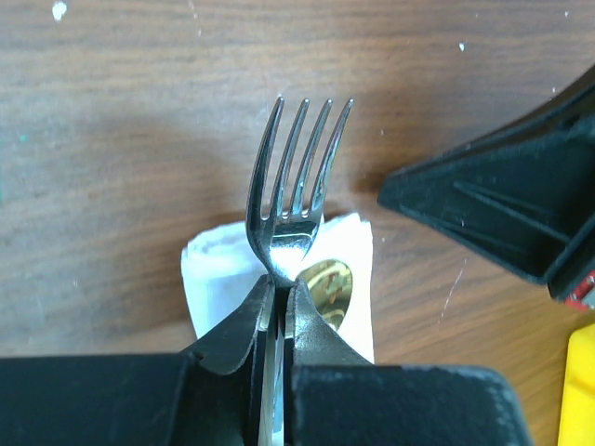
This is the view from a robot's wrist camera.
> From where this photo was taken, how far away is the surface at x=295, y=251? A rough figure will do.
5 inches
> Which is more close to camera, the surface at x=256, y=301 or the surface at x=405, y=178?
the surface at x=256, y=301
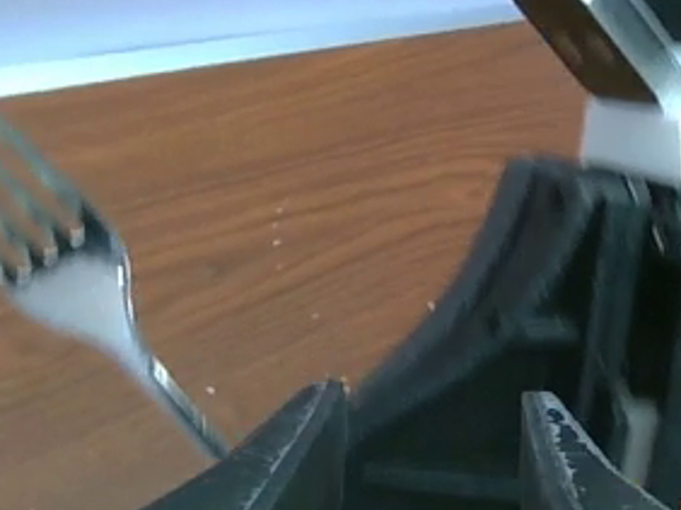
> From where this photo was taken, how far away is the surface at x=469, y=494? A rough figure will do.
9 inches
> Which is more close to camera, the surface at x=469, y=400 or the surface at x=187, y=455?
the surface at x=469, y=400
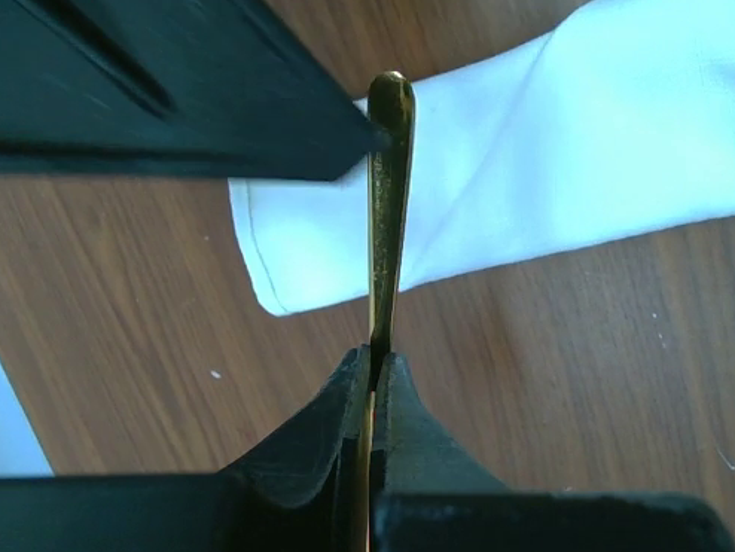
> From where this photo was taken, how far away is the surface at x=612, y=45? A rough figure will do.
8 inches
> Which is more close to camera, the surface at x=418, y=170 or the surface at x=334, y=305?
the surface at x=418, y=170
